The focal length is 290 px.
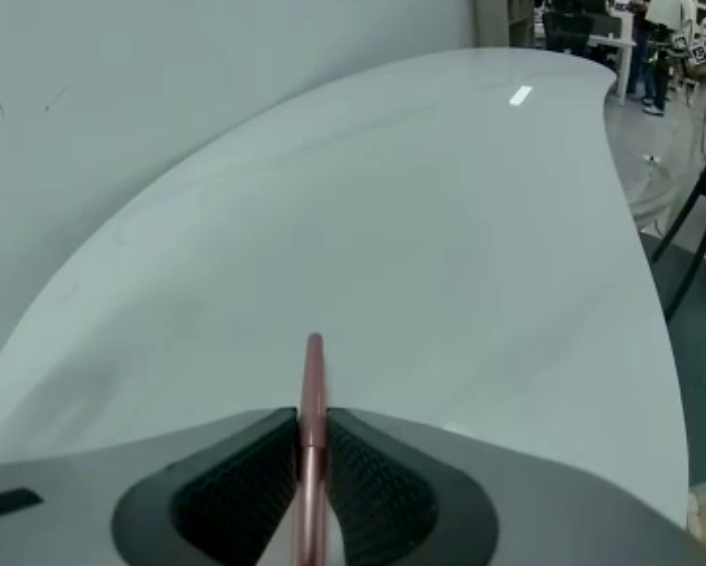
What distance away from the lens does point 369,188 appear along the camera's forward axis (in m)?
0.243

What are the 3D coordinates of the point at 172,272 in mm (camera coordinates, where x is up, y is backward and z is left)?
(7, -219, 149)

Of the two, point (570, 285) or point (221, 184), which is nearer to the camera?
point (570, 285)

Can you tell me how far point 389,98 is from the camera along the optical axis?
0.408 m

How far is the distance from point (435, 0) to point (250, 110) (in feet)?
2.776

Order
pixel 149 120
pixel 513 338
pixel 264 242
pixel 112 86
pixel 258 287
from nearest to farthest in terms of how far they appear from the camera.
pixel 513 338
pixel 258 287
pixel 264 242
pixel 112 86
pixel 149 120

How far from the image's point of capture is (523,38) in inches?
47.88

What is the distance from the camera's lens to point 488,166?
23.6 cm

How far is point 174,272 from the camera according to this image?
0.715 ft

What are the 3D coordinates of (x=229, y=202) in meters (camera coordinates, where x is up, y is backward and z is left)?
(0.082, -0.277, 0.125)

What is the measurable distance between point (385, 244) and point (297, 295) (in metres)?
0.066

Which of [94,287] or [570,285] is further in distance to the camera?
[94,287]

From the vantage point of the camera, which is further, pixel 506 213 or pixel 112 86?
pixel 112 86

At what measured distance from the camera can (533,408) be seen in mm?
115

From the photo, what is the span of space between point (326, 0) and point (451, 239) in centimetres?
65.8

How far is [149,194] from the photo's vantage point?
0.350 metres

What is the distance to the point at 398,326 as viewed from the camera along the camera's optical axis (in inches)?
6.08

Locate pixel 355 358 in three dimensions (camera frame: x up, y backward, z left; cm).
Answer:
(-3.7, -14.6, -0.2)

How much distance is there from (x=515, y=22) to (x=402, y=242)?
166.7cm

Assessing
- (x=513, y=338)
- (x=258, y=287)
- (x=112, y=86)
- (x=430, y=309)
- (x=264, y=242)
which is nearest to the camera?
(x=513, y=338)

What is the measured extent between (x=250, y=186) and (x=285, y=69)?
1.240 ft

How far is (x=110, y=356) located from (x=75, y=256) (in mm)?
232

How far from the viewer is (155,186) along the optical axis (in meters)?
0.367
